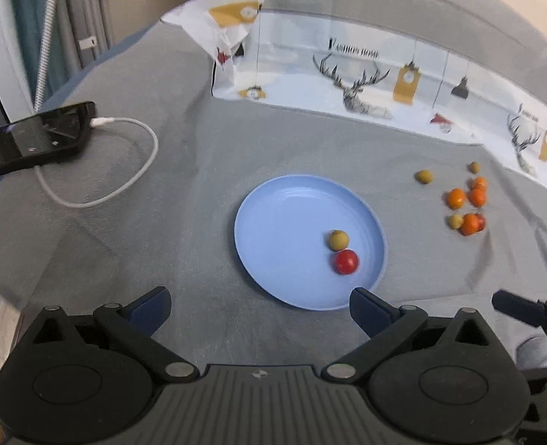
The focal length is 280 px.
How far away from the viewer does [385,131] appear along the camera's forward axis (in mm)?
532

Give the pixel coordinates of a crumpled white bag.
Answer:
[229, 27]

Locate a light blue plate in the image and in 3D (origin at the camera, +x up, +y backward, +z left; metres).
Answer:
(270, 213), at (0.012, -0.363, 0.004)

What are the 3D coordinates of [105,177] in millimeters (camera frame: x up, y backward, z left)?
(41, -211, 149)

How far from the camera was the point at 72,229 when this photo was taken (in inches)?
6.93

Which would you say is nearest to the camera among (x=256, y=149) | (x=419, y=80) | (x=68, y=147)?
(x=68, y=147)

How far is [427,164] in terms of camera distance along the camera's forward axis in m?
0.491

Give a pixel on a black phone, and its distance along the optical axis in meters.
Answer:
[33,139], 0.177 meters

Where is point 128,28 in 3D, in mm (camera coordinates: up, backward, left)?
(668, -670, 487)

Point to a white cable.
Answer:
[140,173]

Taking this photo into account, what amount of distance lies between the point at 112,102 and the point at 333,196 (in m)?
0.313

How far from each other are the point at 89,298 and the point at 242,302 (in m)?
0.165

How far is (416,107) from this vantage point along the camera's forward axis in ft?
1.975

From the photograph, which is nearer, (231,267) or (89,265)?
(89,265)

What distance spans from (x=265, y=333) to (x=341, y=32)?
0.624 m

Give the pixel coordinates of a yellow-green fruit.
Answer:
(339, 239)

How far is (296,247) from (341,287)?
0.076 meters

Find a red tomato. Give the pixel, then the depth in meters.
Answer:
(346,261), 0.320 meters

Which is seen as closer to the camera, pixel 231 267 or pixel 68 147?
pixel 68 147

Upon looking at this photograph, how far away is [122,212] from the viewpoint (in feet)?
0.771

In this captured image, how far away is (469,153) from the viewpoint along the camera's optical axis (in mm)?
529

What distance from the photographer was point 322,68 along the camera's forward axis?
58.4 cm

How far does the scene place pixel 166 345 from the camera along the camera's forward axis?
0.824ft
